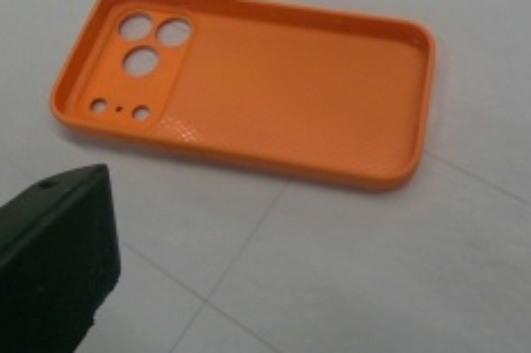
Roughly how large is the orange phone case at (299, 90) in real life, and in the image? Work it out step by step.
Physical size: about 15.8 cm
Edge pixels: (71, 52), (424, 111)
Apparent size = sqrt((424 - 71)^2 + (111 - 52)^2) = 358 px
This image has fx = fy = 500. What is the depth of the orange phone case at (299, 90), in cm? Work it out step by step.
Distance from the camera = focal length * physical size / apparent size = 500 * 15.8 / 358 = 22.1 cm
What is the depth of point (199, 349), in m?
0.17
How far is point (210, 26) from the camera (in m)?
0.23
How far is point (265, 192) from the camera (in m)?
0.20
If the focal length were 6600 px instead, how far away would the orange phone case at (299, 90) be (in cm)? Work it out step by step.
Distance from the camera = focal length * physical size / apparent size = 6600 * 15.8 / 358 = 291.3 cm
